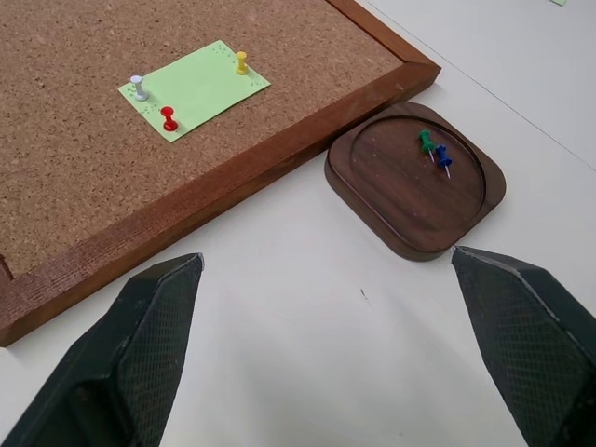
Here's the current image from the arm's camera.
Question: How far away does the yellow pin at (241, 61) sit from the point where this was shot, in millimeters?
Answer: Roughly 223 millimeters

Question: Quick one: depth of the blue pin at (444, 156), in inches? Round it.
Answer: Roughly 8 inches

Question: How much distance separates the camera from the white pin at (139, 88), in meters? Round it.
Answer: Roughly 0.20 meters

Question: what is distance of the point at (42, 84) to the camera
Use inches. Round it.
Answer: Roughly 8 inches

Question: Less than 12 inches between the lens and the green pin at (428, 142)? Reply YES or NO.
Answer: YES

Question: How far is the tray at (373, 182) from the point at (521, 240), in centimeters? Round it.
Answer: Roughly 9 centimeters

